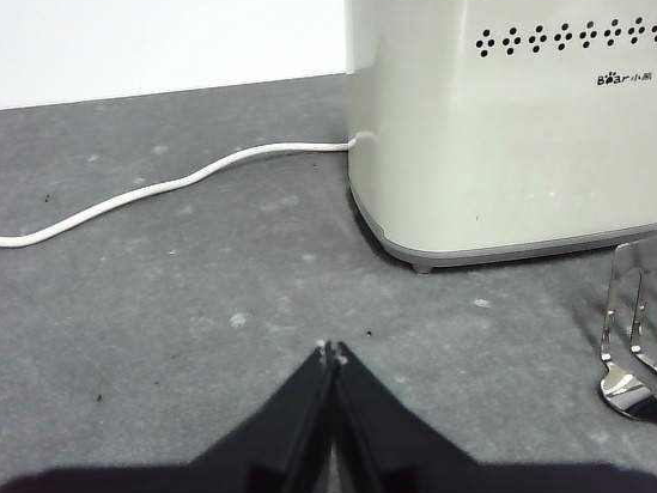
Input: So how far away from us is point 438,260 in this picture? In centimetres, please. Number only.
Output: 33.7
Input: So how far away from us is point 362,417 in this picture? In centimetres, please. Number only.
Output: 9.3
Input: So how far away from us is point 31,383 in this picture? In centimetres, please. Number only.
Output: 29.0
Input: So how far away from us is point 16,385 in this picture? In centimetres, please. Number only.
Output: 28.9
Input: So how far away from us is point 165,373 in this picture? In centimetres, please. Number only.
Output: 29.1
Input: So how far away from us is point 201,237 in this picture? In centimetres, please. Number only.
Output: 40.6
